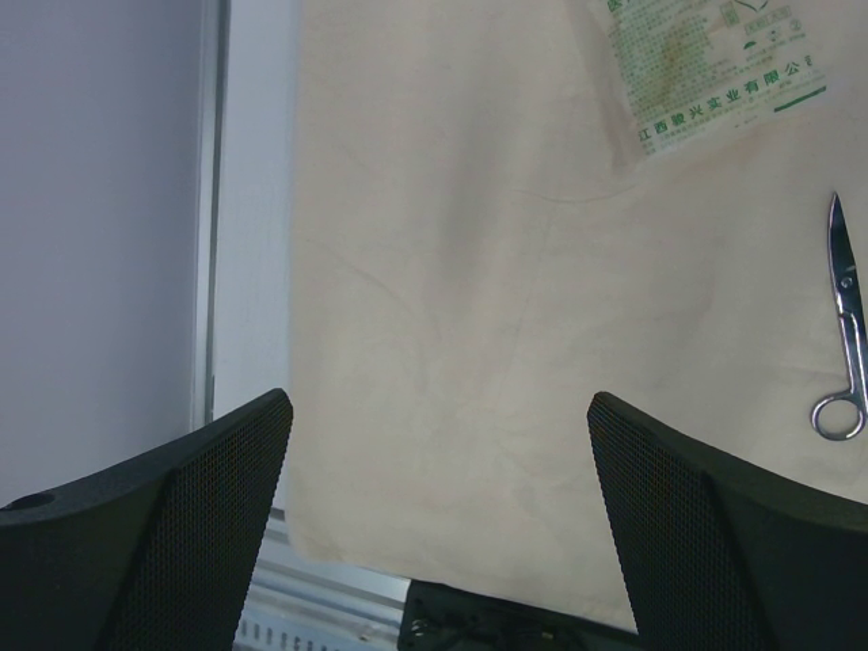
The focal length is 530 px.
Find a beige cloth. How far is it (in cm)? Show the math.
Location: (483, 284)
Edge pixels: (293, 313), (833, 313)
Size in the image = 833 - 293 = 540 px
Physical size ~ 30.3 cm
Distance = focal length * physical size / size in the image = 530 * 30.3 / 540 = 29.7 cm
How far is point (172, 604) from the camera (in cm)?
8.5
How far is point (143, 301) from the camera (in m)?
0.340
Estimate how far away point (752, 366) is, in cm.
28.8
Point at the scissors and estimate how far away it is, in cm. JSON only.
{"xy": [842, 263], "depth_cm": 26.5}
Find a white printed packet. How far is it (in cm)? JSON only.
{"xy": [685, 71], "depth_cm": 23.2}
